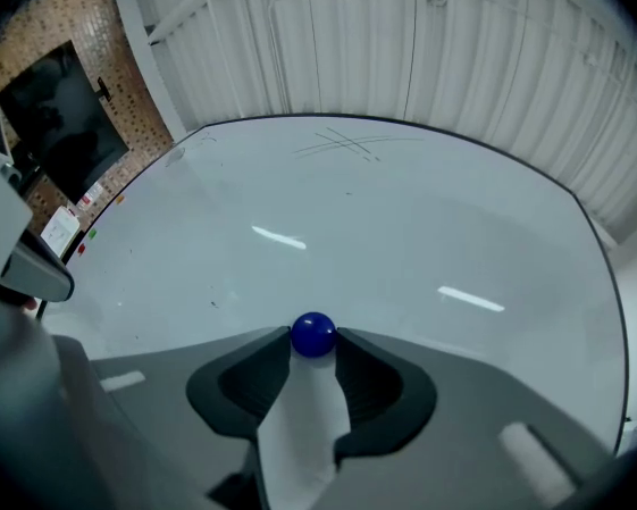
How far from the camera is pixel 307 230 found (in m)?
0.16

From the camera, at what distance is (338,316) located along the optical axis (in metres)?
0.12

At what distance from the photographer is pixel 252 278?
0.467 ft

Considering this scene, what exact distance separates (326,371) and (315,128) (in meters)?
0.39

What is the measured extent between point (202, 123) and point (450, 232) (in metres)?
3.01

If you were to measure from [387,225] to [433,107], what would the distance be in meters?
1.69

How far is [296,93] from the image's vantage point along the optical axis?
1.23 metres

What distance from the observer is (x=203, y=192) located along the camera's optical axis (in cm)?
22.5

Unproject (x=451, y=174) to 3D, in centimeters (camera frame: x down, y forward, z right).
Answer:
(-11.0, 19.1, 18.8)

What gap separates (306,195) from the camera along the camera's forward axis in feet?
0.63

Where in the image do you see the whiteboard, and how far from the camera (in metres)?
(404,235), 0.149 metres

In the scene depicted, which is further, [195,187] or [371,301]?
[195,187]

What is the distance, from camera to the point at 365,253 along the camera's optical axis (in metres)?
0.14

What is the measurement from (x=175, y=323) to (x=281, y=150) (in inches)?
11.38

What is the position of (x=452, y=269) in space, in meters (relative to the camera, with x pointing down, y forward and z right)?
(0.014, 0.127, 0.115)

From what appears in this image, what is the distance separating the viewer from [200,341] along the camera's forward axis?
0.383 feet

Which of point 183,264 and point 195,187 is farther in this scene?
point 195,187

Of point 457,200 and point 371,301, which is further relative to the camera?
point 457,200
